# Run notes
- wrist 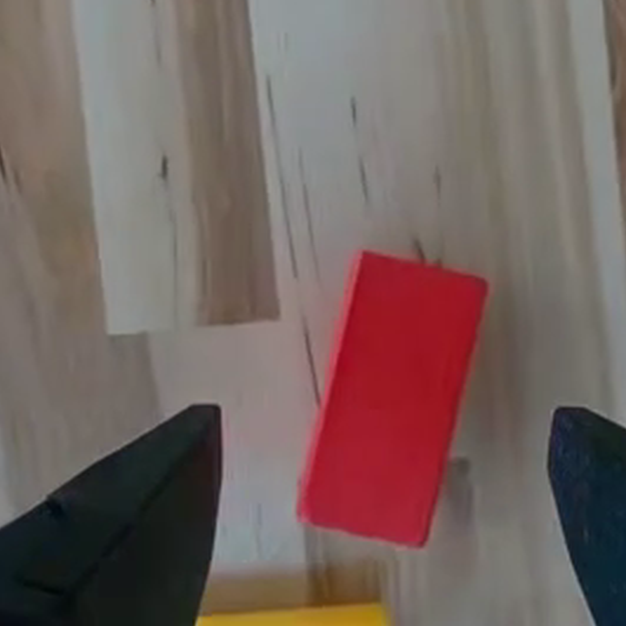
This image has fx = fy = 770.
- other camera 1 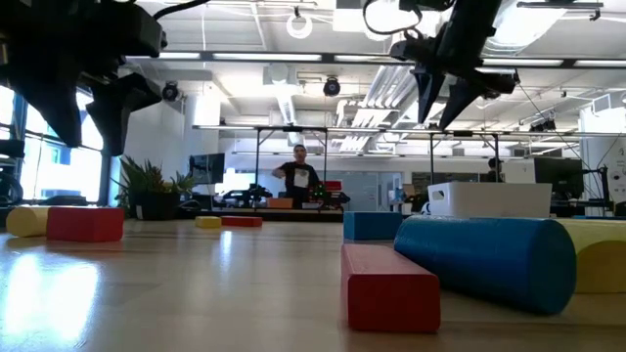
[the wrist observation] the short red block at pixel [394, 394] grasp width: 3.0 centimeters
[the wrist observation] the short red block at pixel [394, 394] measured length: 6.1 centimeters
